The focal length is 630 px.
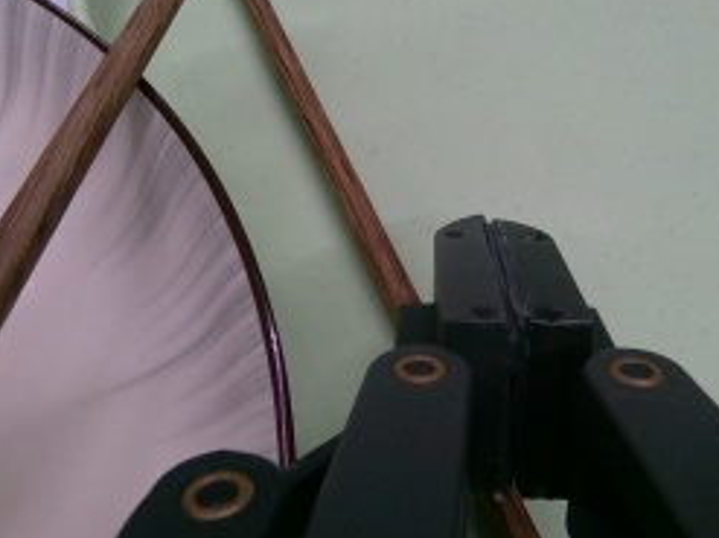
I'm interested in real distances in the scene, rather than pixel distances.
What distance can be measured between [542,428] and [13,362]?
0.258 feet

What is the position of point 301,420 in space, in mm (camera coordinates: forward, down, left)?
(107, 25, 9)

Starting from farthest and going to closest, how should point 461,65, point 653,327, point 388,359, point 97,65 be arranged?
point 461,65 > point 653,327 > point 97,65 > point 388,359

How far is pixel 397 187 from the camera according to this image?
127mm

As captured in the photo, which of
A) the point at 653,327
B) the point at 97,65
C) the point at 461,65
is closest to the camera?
the point at 97,65

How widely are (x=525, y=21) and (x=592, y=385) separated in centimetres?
11.0

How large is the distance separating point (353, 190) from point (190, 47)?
0.153 feet

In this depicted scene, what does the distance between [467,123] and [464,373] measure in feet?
0.258

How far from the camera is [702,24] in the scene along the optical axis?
0.515 feet

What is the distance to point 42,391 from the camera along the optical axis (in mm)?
99

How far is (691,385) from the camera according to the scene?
6.6 cm

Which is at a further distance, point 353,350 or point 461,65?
point 461,65

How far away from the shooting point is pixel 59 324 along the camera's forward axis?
10.2 cm

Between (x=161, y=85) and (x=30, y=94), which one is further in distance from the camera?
(x=161, y=85)

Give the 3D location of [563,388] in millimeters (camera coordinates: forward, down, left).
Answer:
(77, 15, -25)

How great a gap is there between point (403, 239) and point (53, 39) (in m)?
0.066

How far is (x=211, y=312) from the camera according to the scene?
8.9 cm

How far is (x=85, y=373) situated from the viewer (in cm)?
9.9

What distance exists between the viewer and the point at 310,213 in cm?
12.3

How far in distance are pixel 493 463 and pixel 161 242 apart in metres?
0.057

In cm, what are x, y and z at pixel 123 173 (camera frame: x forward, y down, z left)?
(10.0, -1.5, 3.5)

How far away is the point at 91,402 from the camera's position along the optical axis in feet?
0.319

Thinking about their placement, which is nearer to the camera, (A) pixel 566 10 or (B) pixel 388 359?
(B) pixel 388 359
